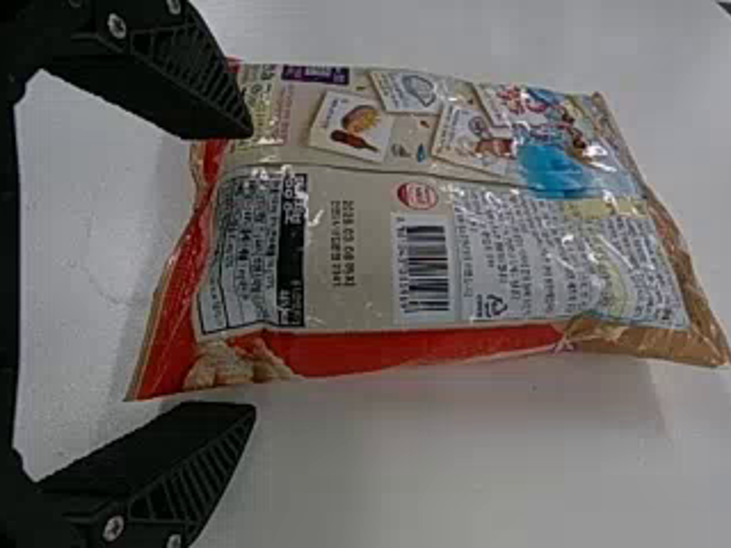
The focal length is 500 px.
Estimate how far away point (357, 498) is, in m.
0.165
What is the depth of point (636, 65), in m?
0.405
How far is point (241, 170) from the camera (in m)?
0.184
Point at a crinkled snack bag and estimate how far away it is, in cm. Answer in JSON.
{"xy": [432, 224], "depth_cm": 18.0}
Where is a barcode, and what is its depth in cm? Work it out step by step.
Pixel: (421, 252)
Edge pixels: (421, 214), (425, 319)
Span in the image = √((425 − 421)² + (319 − 214)²) = 105 px
Physical span ≈ 3.8 cm
Distance from the camera = focal length × physical span / span in the image = 500 × 3.8 / 105 = 18.1 cm
